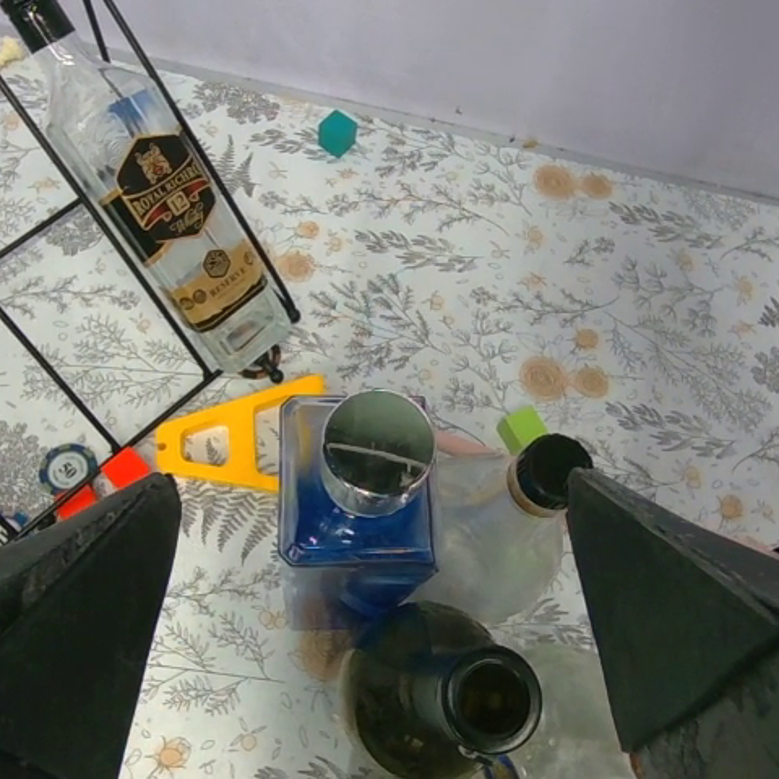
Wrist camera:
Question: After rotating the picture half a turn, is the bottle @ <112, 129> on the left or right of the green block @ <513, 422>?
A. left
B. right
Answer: B. right

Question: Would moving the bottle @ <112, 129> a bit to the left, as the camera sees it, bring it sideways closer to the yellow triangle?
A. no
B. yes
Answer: A. no

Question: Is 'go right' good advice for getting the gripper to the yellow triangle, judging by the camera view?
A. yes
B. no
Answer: B. no

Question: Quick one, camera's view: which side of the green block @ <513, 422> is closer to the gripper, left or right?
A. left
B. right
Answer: A. left

